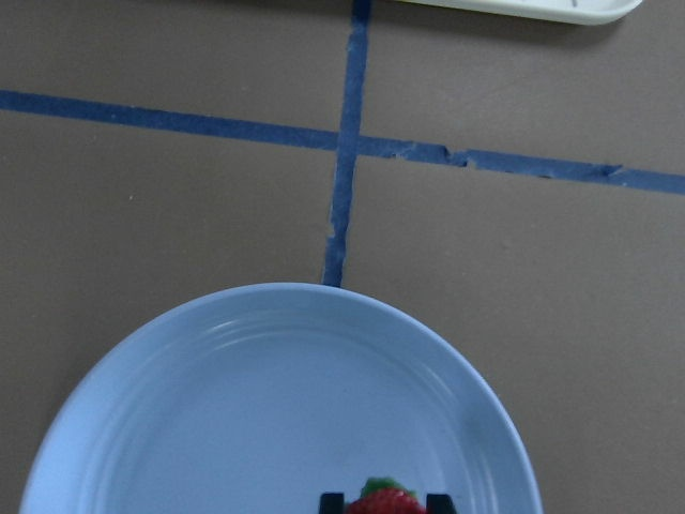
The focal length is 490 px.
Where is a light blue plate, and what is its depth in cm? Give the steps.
Position in the image: (260, 398)
Endpoints: (70, 398), (496, 398)
Apparent span = 496 - 70 = 426 px
Physical span ≈ 17.5 cm
Distance from the camera = focal length * physical span / apparent span = 490 * 17.5 / 426 = 20.1 cm
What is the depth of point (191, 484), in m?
0.213
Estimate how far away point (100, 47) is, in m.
0.243
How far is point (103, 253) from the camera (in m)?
0.228
